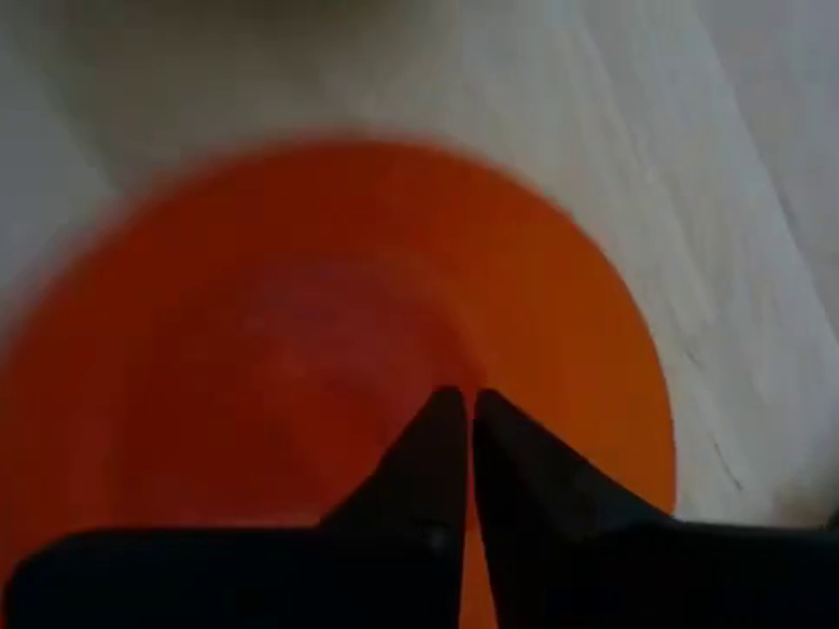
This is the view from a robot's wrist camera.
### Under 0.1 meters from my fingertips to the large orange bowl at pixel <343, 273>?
yes

